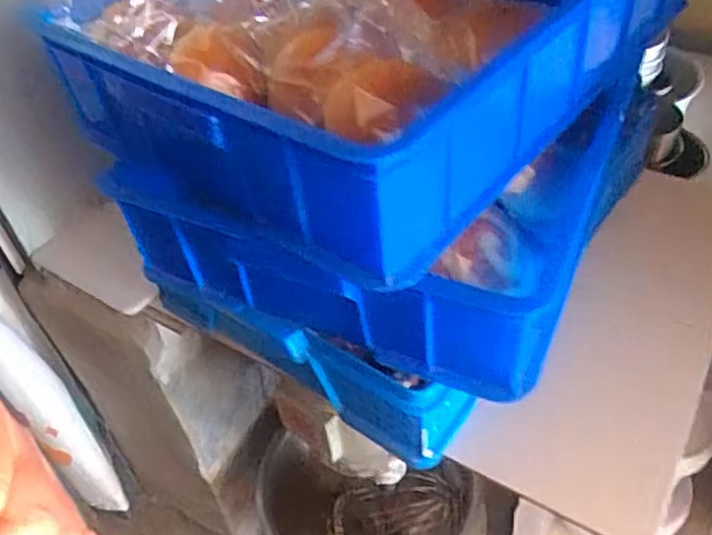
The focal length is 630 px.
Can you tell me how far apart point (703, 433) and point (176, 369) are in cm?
84.8

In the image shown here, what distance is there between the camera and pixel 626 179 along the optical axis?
79.0 centimetres

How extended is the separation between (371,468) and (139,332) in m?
0.34

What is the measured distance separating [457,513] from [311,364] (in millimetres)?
574

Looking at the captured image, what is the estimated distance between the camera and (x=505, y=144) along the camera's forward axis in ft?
1.65

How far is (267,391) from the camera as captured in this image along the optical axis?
3.633 feet

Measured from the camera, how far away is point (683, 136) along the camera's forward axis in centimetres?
107.9

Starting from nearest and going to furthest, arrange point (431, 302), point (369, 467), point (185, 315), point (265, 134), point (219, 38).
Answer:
point (265, 134) < point (431, 302) < point (219, 38) < point (185, 315) < point (369, 467)

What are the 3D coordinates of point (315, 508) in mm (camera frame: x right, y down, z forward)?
(-73, 425, 1130)

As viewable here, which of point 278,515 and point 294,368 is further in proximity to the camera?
point 278,515

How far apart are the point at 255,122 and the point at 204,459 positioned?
0.76 metres

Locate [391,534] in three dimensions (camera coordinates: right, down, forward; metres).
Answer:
(0.060, 0.453, 1.086)

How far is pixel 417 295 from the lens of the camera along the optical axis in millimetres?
454

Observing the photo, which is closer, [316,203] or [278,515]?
[316,203]

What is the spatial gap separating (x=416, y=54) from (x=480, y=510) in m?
0.82

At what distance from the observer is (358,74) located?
475mm

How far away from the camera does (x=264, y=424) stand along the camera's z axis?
1.12 m

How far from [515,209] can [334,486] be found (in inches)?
26.87

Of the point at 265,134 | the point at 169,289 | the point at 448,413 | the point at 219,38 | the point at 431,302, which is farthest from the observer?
the point at 169,289

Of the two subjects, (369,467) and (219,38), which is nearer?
(219,38)

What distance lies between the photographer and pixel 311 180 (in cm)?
41.2

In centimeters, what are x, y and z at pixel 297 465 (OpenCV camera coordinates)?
(-10.3, 34.3, 110.9)

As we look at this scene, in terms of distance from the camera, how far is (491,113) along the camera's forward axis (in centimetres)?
44.7
